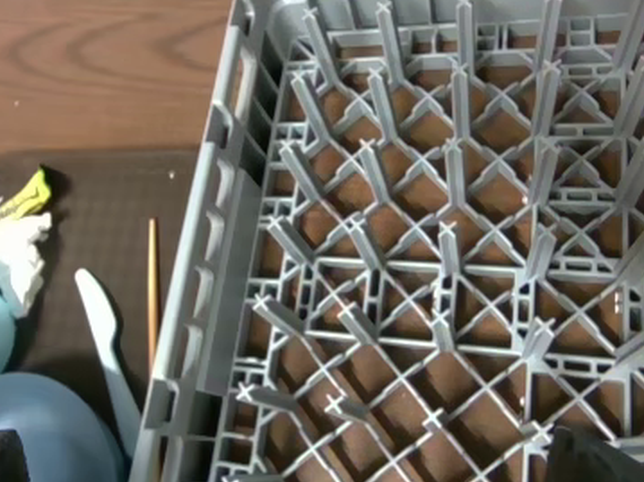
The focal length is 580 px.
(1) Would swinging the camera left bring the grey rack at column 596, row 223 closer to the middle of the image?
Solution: no
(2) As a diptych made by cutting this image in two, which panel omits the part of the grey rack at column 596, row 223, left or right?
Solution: left
